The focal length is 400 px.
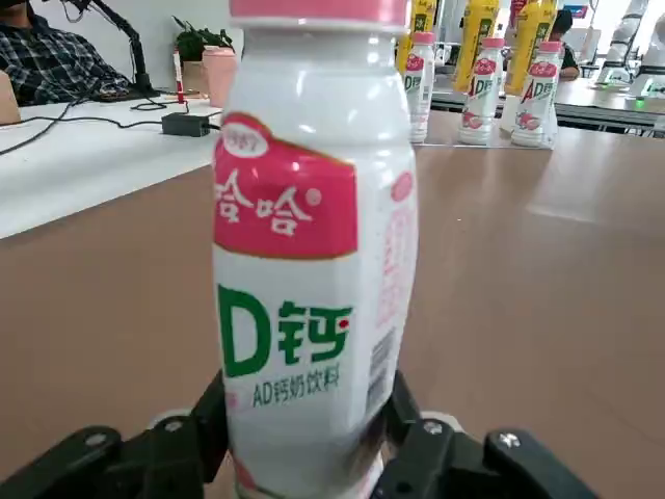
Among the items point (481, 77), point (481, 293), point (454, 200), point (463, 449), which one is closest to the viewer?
point (463, 449)

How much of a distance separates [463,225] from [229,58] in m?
0.896

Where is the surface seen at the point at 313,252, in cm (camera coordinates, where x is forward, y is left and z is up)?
(8.3, 0.4, 0.1)

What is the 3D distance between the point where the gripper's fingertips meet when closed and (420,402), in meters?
0.096

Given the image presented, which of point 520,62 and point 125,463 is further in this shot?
point 520,62

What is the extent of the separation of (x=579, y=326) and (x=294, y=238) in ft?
0.956

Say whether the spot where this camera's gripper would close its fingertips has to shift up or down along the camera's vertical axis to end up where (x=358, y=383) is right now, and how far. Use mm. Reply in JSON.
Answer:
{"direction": "up", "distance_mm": 18}

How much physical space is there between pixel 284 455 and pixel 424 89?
78.7cm

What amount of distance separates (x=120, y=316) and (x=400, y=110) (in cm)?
26.2

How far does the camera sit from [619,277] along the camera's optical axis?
1.203 ft

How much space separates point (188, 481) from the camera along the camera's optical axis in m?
0.078

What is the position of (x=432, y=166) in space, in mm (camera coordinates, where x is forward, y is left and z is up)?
(667, -163, 146)

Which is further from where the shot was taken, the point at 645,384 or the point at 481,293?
the point at 481,293

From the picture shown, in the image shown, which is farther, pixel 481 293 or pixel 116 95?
pixel 116 95

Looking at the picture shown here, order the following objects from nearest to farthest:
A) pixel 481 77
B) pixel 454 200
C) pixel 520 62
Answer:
1. pixel 454 200
2. pixel 481 77
3. pixel 520 62

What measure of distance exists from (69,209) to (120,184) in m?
0.094

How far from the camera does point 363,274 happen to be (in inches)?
3.47

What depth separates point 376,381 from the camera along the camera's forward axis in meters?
0.110

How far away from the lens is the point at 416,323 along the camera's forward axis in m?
0.292

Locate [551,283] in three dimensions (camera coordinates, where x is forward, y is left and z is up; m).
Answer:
(0.351, -0.190, -0.024)

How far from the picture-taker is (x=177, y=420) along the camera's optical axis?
0.109 metres

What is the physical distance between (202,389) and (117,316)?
98 millimetres

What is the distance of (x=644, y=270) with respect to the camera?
1.251 feet

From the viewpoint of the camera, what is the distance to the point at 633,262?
39.6cm

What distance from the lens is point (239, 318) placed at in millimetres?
94

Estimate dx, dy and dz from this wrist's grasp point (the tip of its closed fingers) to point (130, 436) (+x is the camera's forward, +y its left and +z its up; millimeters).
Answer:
(41, 92, -39)

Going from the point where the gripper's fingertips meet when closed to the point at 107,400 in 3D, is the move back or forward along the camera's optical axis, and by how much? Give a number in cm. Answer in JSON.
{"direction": "forward", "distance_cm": 6.0}
